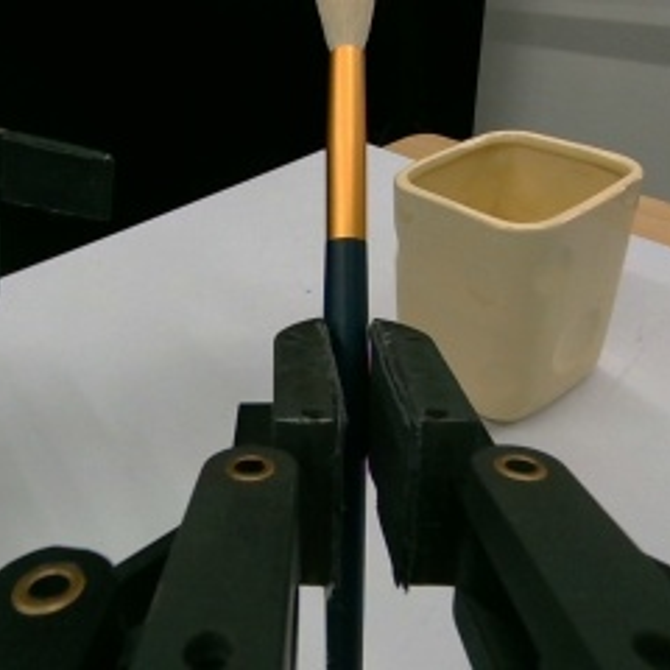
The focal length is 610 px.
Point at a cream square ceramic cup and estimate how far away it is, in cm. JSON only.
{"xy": [515, 205], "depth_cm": 30.9}
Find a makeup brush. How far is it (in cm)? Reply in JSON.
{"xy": [347, 263], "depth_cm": 8.9}
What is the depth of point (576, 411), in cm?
29.0
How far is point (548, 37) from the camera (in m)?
1.355
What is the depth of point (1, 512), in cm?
28.5
